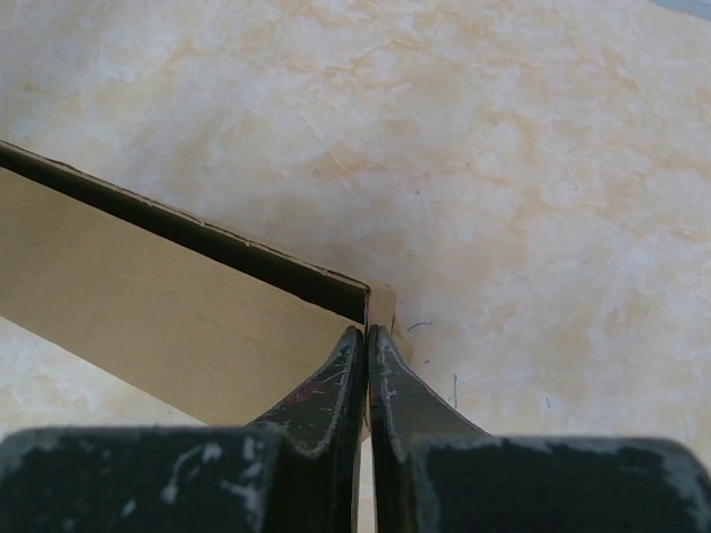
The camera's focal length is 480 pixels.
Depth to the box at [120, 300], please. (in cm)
20.2cm.
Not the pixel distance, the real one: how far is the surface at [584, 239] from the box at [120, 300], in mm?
317mm.
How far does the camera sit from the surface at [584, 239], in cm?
36.0cm.
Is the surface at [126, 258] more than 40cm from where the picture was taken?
No.
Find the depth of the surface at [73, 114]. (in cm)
46.4cm.
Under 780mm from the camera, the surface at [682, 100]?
Yes.
